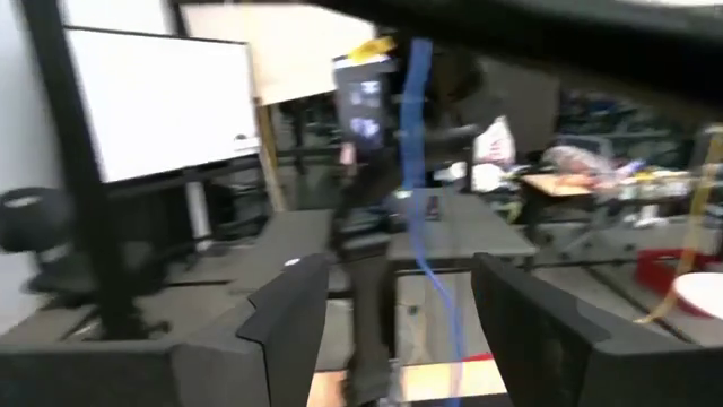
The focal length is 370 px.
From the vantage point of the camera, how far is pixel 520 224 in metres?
2.98

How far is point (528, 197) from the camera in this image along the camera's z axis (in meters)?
2.36

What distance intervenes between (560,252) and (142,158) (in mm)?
3314

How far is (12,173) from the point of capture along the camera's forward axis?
87.57 inches

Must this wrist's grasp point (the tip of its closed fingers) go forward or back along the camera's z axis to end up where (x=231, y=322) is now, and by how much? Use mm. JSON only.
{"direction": "back", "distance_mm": 45}

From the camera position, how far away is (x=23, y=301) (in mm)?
2308

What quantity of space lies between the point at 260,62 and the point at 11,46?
1.54m

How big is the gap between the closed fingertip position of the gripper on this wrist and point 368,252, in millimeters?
424

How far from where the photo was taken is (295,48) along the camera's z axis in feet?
10.04

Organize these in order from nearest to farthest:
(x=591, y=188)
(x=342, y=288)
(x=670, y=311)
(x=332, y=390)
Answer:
(x=332, y=390), (x=342, y=288), (x=591, y=188), (x=670, y=311)

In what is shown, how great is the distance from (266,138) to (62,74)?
8.704ft

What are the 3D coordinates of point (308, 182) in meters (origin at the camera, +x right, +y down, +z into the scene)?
(-0.582, -0.215, 3.578)

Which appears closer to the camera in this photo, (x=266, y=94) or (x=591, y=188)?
(x=591, y=188)

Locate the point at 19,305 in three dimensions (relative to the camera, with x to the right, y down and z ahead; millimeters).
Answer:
(-2218, 644, 2294)

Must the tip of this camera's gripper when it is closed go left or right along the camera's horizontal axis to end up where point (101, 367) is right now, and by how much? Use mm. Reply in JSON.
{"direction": "left", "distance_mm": 36}

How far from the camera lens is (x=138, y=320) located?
1.821ft

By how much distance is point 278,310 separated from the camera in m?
0.07

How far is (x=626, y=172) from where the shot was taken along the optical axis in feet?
6.84

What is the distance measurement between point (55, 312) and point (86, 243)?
260.1 cm

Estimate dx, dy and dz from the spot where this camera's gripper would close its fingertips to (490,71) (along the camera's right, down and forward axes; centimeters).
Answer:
(7.8, -11.5, 15.4)

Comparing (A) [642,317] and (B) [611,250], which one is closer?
(A) [642,317]

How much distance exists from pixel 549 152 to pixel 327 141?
1987 mm

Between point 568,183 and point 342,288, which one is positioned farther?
point 568,183

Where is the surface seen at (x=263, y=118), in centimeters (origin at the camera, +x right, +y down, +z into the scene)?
(-87.8, -72.5, 305.4)

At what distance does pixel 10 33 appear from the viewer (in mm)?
2186

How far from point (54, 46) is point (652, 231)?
4097mm

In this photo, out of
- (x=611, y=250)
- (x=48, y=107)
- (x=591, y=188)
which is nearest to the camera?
(x=48, y=107)
